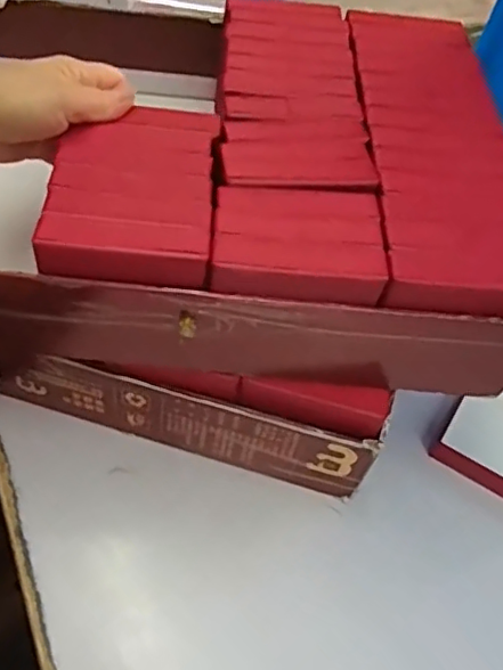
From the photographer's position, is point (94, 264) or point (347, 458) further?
point (347, 458)

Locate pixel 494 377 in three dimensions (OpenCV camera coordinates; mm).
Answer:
(141, 25, 403)

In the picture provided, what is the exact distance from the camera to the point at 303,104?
43.4 centimetres

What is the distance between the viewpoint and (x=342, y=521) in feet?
1.560

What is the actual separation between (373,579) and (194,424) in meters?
0.162

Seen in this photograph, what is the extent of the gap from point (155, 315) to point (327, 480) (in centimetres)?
17.6

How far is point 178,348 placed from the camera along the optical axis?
0.384 meters

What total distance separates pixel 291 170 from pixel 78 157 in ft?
0.405

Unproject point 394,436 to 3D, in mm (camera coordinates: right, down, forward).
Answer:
(105, 76, 506)

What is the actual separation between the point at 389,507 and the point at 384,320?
17.9 cm

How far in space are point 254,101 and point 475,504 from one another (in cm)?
31.5

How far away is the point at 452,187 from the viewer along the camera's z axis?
15.57 inches

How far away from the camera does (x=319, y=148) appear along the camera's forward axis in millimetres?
405

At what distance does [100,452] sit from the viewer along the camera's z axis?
0.471 metres

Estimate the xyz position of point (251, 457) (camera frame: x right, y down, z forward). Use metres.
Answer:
(-0.001, 0.084, 0.456)

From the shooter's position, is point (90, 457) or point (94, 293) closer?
point (94, 293)

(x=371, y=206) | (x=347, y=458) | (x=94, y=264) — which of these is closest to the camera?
(x=94, y=264)

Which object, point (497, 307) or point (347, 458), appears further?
point (347, 458)

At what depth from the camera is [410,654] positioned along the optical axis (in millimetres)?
436

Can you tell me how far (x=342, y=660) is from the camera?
0.437 meters

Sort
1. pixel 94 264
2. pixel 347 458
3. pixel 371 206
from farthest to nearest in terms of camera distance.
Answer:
pixel 347 458 > pixel 371 206 > pixel 94 264

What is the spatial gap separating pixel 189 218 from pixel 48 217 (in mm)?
75

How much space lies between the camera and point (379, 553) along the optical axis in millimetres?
468
